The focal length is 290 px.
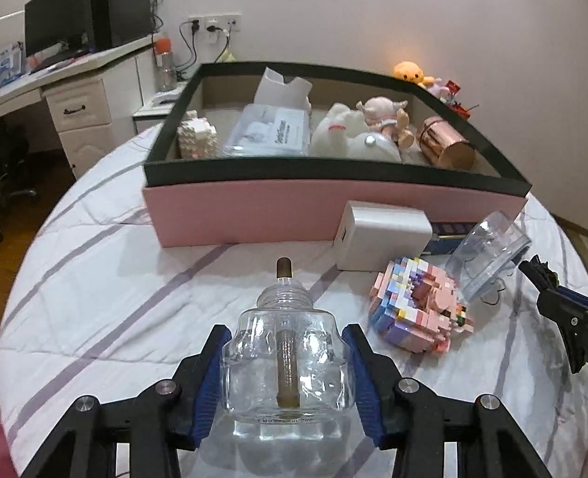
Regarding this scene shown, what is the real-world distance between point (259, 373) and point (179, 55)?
1.45 m

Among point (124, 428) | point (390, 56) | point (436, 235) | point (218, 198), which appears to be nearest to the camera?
point (124, 428)

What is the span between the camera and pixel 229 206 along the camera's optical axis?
0.495 feet

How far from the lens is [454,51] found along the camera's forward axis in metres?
0.98

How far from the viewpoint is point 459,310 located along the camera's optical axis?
13.4 cm

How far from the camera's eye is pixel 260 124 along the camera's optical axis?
208mm

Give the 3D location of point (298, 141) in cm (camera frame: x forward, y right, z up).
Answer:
(19.5, 0.4, 6.9)

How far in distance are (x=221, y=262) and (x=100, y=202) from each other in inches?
4.66

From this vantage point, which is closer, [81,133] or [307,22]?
[81,133]

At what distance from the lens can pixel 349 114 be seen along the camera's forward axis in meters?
0.20

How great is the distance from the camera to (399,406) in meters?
0.07

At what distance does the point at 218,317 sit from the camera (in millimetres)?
135

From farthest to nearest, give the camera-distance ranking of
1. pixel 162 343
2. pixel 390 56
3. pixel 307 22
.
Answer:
pixel 390 56
pixel 307 22
pixel 162 343

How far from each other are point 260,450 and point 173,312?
8.0 cm

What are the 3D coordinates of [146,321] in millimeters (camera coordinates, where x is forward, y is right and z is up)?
(127, -75, -41)

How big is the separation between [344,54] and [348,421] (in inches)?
53.46

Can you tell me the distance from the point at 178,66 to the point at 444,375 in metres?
1.48

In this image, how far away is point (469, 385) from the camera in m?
0.12

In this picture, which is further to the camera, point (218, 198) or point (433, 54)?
point (433, 54)

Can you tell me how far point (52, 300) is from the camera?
0.12 metres

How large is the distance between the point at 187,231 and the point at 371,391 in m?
0.13

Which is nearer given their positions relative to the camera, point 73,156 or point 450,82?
point 73,156

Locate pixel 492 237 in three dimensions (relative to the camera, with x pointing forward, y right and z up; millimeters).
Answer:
(141, 119, 3)
